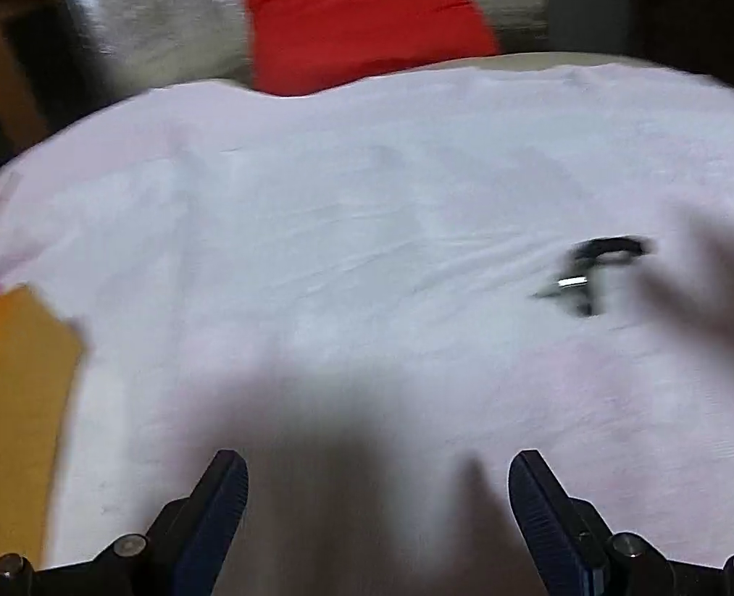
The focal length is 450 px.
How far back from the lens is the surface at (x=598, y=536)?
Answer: 7 centimeters
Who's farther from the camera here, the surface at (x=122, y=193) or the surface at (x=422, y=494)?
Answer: the surface at (x=122, y=193)
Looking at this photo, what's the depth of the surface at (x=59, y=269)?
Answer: 38 centimeters
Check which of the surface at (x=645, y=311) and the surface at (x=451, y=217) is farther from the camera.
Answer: the surface at (x=451, y=217)
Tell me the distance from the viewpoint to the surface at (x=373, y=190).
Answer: 29 centimeters
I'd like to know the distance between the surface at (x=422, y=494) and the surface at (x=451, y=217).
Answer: 16 centimeters
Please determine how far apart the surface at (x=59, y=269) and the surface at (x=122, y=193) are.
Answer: 12 centimeters
